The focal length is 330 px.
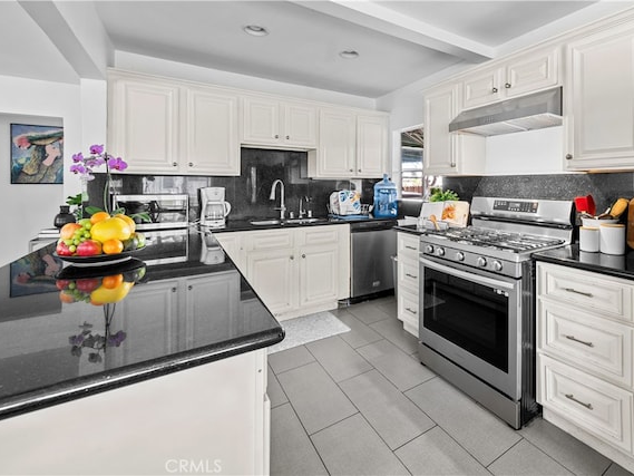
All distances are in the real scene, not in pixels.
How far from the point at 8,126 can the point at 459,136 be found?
17.1 feet

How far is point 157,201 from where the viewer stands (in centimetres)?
305

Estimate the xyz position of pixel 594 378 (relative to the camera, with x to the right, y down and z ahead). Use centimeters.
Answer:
(136, 69, 160)

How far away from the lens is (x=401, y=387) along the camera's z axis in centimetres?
216

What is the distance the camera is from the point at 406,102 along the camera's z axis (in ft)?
13.0

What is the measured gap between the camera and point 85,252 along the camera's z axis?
1240 millimetres

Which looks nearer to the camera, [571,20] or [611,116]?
[611,116]

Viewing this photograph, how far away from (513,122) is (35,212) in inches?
212

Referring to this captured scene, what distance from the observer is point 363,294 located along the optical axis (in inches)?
147

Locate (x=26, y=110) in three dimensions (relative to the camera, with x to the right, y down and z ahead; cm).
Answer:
(-308, -134, 344)

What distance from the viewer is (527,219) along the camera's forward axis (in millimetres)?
2455

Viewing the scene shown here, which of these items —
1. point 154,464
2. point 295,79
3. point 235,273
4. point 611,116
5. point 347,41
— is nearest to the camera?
point 154,464

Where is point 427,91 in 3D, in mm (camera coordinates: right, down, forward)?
(1009, -1334, 2990)

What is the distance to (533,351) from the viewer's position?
185 cm

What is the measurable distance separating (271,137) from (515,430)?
3047 millimetres

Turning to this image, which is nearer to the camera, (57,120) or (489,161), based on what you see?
(489,161)

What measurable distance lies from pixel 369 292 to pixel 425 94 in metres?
2.12

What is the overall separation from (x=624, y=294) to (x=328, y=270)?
238 cm

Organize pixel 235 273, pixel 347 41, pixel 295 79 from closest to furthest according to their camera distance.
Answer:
pixel 235 273 < pixel 347 41 < pixel 295 79

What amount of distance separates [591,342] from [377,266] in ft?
7.42

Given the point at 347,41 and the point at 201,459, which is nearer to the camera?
the point at 201,459

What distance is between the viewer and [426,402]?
6.56 feet

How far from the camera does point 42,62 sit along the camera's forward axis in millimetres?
3073
